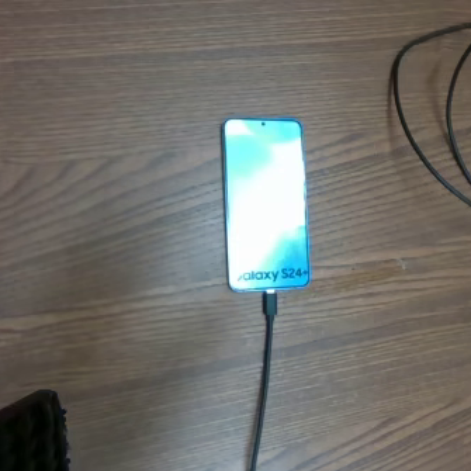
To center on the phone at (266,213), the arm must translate left.
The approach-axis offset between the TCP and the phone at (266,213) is 12.7 inches.
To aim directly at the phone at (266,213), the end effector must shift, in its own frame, down.
